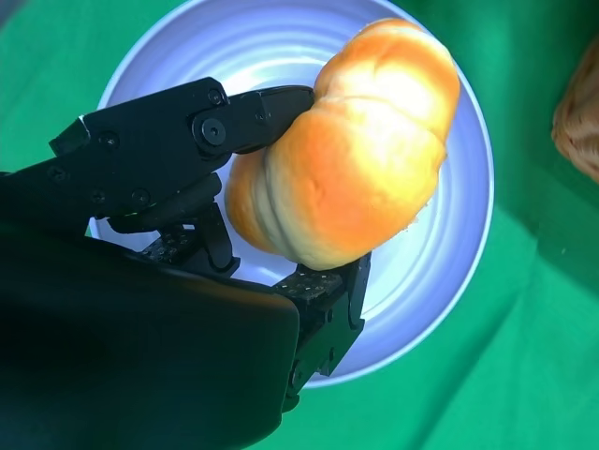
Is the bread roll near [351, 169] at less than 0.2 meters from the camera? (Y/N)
Y
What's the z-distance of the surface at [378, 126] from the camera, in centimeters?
approximately 10.2 centimeters
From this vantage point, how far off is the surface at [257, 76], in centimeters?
approximately 19.6 centimeters
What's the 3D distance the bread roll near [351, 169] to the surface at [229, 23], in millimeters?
approximately 134 millimeters
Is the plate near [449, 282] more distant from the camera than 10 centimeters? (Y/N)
Y
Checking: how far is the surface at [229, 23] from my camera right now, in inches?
approximately 7.4 inches
